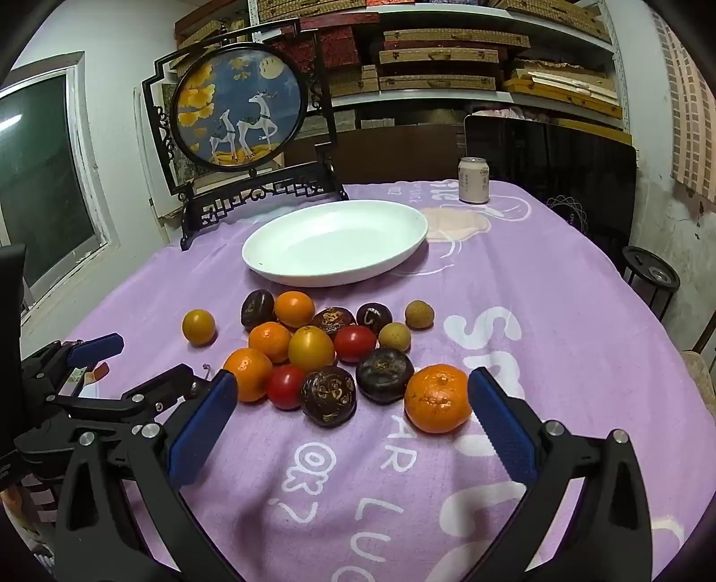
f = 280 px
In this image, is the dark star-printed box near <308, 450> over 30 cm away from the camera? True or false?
I'd need a view that shows the dark star-printed box, and this one doesn't.

What's the camera's distance to the black stand near <240, 105> in cm?
About 45.1 cm.

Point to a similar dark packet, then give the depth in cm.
No similar dark packet in view, so I can't say.

camera to the point at <244, 250> distance pls
Answer in cm.
Estimated at 34.5 cm.

Checking: how far is the drink can from my camera right now in cm?
It's roughly 47.2 cm from the lens.

Measure the point at <570, 313> to the yellow-orange fruit near <198, 327>, straight line. Answer in cm.
That's roughly 37.0 cm.

